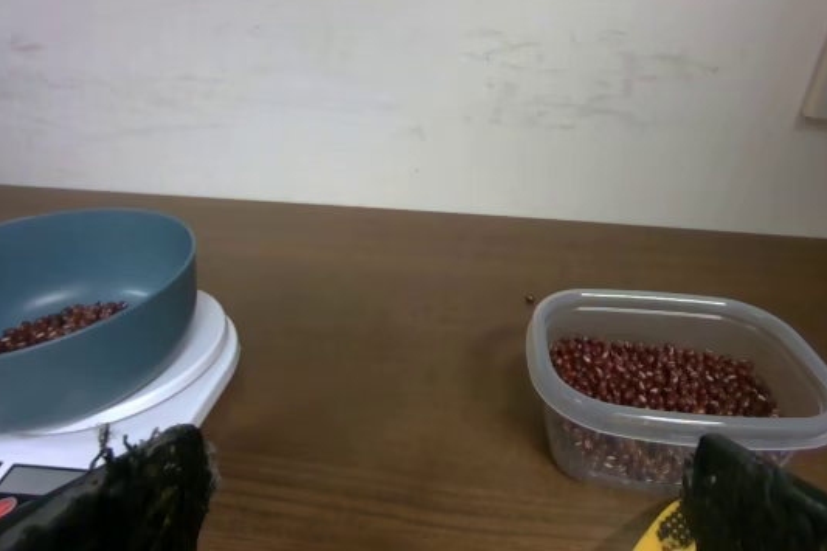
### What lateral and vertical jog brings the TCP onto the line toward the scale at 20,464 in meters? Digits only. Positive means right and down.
-0.227, 0.130

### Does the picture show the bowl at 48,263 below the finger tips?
no

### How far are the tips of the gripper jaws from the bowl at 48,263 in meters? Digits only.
0.375

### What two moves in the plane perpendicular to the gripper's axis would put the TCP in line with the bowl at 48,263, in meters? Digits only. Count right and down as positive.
-0.280, 0.067

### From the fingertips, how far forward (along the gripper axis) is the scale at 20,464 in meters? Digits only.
0.122

